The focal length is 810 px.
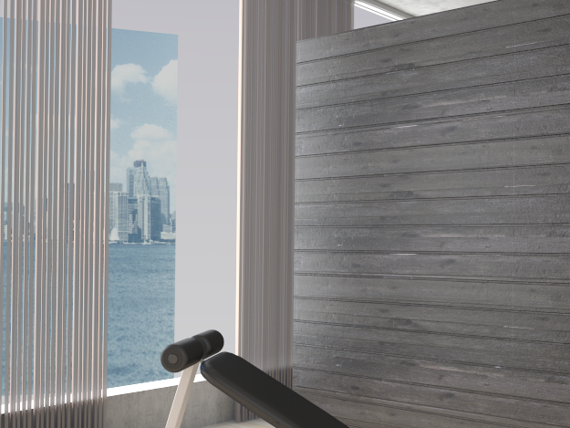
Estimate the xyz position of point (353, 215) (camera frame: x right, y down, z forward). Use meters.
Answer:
(0.35, 0.01, 4.12)

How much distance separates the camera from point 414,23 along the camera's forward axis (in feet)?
12.9

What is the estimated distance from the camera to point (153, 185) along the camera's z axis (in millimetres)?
33450

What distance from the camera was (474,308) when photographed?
3.66 meters

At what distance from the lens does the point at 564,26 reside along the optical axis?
3438 millimetres

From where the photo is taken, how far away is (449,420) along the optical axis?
3718 mm

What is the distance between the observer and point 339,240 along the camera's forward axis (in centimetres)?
417

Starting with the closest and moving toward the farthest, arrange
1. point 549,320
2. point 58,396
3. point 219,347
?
1. point 219,347
2. point 549,320
3. point 58,396

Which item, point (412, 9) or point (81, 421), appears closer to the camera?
point (81, 421)

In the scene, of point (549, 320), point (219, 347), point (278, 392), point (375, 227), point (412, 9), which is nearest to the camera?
point (278, 392)

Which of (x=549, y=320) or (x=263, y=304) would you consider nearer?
(x=549, y=320)

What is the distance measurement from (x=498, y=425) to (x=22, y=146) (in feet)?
8.09

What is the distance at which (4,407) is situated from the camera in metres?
3.78

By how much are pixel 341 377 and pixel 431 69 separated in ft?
5.24

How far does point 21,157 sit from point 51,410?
1174mm

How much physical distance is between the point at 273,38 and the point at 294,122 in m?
0.53

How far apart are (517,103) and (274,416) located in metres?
1.96

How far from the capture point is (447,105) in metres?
3.79

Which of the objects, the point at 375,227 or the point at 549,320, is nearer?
the point at 549,320

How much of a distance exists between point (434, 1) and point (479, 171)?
2446 millimetres

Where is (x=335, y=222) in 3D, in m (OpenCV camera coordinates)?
(0.26, 0.04, 4.19)

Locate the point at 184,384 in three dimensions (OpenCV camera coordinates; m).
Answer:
(-0.31, 0.53, 2.49)

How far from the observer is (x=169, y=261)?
3357cm
